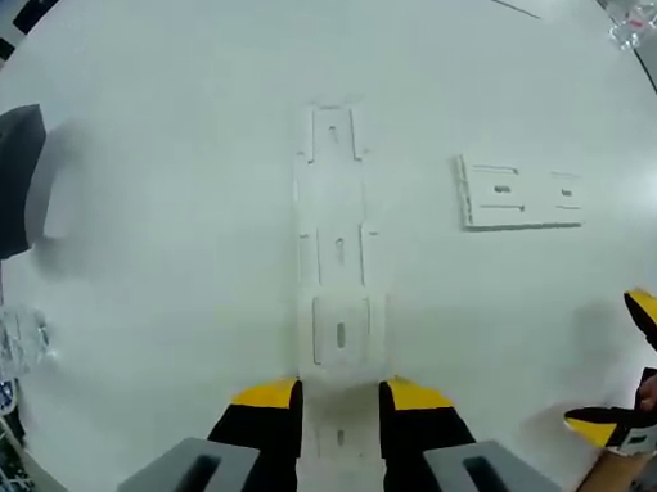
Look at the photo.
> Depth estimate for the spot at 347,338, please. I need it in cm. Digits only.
12.3
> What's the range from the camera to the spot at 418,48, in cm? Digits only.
14.7
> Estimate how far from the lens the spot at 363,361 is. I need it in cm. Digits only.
12.2
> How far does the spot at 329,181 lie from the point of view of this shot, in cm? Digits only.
13.0
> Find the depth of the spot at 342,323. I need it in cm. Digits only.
12.4
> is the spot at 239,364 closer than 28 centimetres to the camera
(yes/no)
Yes.
